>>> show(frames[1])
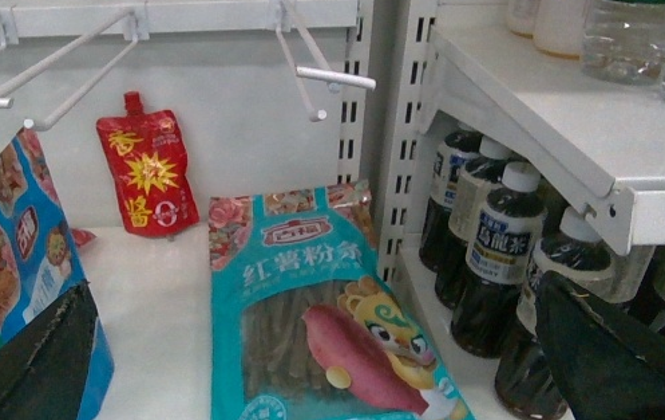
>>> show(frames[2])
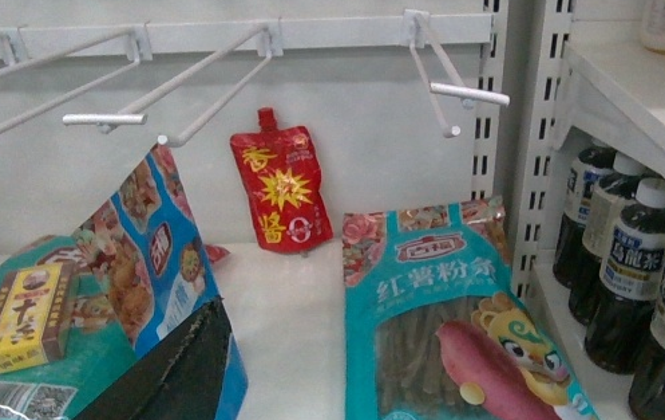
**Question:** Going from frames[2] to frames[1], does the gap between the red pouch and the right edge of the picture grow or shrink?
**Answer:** grow

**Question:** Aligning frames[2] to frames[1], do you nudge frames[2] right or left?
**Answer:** left

